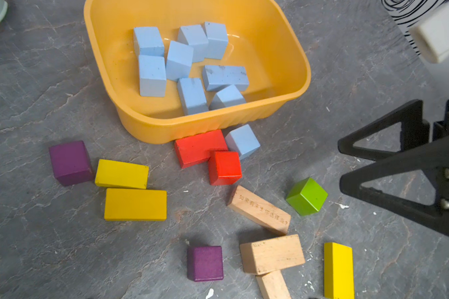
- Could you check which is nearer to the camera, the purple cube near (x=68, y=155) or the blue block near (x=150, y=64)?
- Closer: the purple cube
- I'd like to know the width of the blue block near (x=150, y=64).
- Maybe 2.9 cm.
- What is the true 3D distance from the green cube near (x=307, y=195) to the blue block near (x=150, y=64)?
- approx 23.1 cm
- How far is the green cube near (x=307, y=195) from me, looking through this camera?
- Maybe 26.4 cm.
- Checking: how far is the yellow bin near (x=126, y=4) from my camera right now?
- 24.5 cm, roughly.
